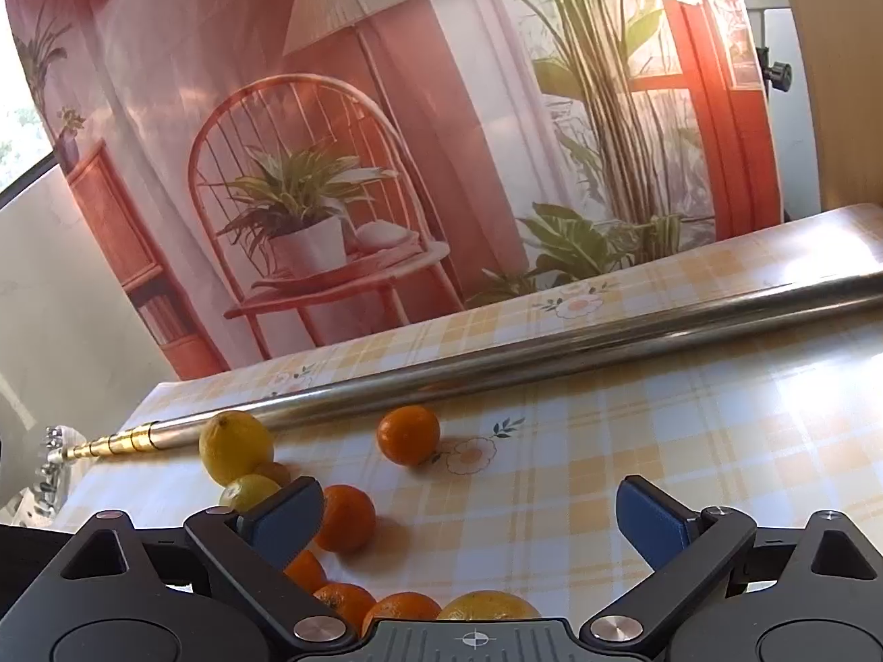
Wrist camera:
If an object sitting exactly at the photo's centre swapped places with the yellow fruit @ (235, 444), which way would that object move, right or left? Left.
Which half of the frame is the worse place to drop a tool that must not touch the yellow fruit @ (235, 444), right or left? Left.
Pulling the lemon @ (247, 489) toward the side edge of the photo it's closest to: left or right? Left.
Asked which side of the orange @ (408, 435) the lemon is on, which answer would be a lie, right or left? Right.
